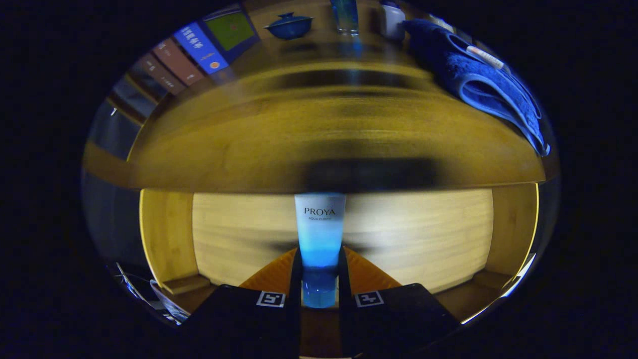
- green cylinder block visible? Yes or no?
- no
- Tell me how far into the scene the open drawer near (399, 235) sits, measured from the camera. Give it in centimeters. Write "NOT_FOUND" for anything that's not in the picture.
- around 14.6 centimetres
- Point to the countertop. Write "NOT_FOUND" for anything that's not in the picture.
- (323, 135)
